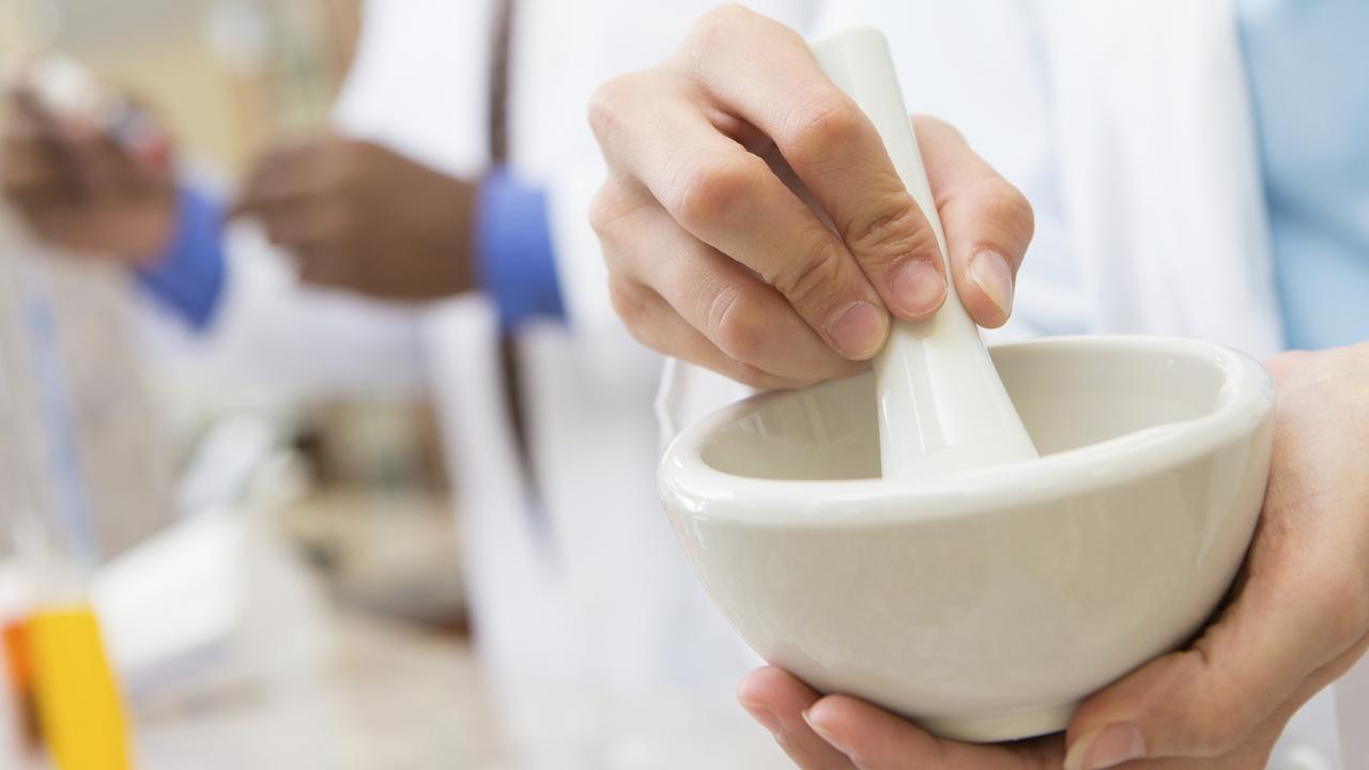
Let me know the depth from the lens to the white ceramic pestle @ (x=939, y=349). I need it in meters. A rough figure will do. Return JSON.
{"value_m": 0.44}

